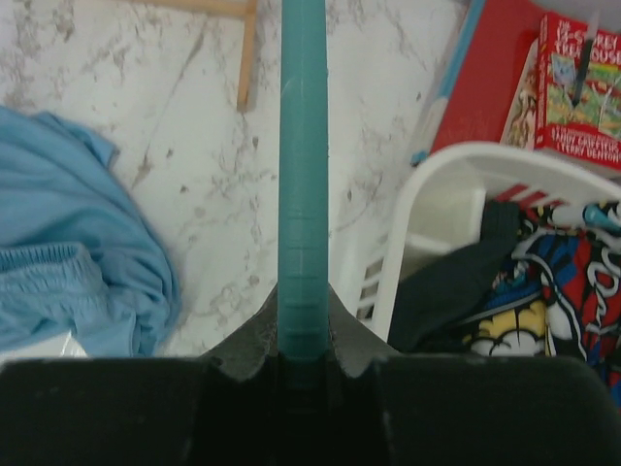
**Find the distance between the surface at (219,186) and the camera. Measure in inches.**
17.0in

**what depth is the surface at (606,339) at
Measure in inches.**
13.2in

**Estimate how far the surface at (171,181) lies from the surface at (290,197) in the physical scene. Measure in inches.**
14.9in

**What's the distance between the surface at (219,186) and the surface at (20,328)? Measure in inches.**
9.2in

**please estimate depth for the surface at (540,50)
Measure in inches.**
19.1in

